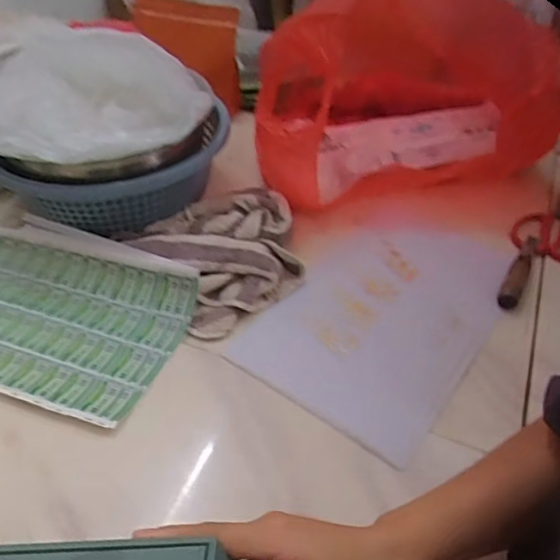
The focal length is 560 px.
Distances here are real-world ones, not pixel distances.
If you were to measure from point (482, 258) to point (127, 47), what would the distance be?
0.499m

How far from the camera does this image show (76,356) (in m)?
0.589

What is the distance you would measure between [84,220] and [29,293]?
0.106 m

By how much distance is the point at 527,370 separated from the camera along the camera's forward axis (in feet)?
1.899

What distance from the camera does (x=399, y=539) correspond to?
35.9 cm

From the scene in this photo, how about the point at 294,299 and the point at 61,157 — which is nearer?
the point at 61,157

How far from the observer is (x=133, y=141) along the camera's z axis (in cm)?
61.6

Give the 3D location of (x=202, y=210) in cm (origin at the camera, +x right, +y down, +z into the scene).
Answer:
(-10.0, -8.9, 72.0)

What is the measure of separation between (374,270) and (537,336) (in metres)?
0.199

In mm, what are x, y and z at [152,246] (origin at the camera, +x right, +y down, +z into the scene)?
(-146, -38, 643)

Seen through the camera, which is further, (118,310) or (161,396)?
(118,310)

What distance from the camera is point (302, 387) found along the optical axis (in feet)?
1.850

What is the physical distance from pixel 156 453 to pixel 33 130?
13.96 inches

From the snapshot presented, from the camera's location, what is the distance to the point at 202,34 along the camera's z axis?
38.48 inches

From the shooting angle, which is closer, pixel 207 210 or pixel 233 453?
pixel 233 453

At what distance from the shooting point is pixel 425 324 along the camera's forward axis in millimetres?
625

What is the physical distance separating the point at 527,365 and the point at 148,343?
397mm

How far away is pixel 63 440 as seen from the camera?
1.695 ft

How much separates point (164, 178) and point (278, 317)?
210 mm

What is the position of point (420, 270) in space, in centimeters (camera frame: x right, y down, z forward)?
(17.6, -1.3, 70.7)

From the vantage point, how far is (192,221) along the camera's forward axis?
0.715 meters

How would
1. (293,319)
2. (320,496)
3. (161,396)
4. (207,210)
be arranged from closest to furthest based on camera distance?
1. (320,496)
2. (161,396)
3. (293,319)
4. (207,210)

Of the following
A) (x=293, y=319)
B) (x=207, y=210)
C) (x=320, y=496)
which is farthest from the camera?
(x=207, y=210)
